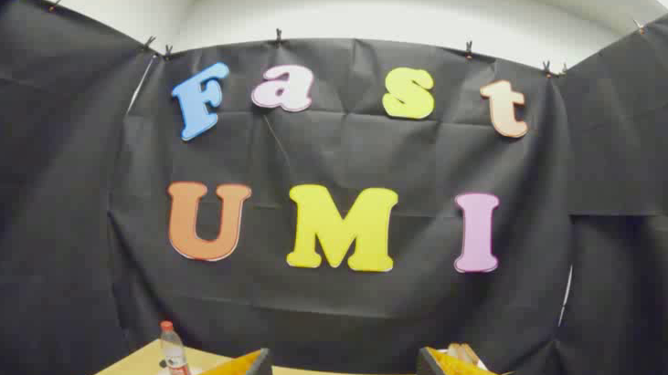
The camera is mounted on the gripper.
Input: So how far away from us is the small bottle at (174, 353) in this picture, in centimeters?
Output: The camera is 53.1 centimeters from the small bottle at (174, 353).
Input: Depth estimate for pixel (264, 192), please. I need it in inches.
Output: Estimated at 39.0 inches.
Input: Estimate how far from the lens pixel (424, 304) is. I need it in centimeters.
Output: Approximately 87.2 centimeters.
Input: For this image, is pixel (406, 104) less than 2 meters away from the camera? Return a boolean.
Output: True
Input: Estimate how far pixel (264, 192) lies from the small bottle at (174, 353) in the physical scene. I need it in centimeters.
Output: I'd say 65.3 centimeters.
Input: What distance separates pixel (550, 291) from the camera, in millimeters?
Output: 805 millimeters, roughly.
